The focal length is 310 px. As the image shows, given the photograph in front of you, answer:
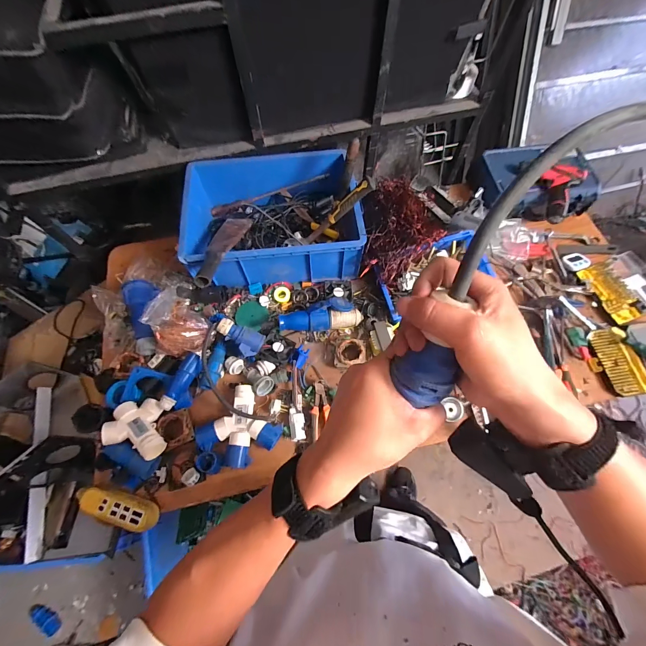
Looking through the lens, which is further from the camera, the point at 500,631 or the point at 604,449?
the point at 500,631

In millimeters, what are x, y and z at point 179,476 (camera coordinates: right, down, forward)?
(-349, 373, 745)

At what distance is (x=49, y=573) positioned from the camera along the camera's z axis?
1.211 metres

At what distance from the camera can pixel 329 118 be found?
964 millimetres

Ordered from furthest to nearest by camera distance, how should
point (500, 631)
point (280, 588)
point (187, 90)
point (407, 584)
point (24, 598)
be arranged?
point (24, 598) → point (187, 90) → point (280, 588) → point (407, 584) → point (500, 631)

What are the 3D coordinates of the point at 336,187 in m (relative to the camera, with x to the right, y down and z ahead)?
(0.045, -0.457, 1.034)

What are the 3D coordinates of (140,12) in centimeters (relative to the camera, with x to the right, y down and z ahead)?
(-39.3, -67.0, 66.1)

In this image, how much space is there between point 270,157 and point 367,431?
3.277 ft

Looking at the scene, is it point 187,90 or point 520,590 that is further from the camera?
point 520,590

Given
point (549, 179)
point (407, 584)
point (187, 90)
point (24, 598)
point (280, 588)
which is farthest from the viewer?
point (24, 598)

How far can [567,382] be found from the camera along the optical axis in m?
0.824

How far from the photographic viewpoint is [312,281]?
0.920 m

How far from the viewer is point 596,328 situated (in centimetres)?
88.6

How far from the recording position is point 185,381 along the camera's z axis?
0.749 metres

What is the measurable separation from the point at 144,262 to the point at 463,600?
42.80 inches

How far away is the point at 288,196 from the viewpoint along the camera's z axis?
1.005 m

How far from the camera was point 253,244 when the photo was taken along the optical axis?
0.949m

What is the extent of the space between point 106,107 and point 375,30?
71.2cm

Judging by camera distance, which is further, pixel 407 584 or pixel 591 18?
pixel 591 18

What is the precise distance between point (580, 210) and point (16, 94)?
1.563 meters

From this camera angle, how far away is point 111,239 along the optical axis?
142.0cm

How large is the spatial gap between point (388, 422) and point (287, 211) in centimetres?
86.0

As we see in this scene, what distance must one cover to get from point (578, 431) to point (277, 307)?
30.63 inches
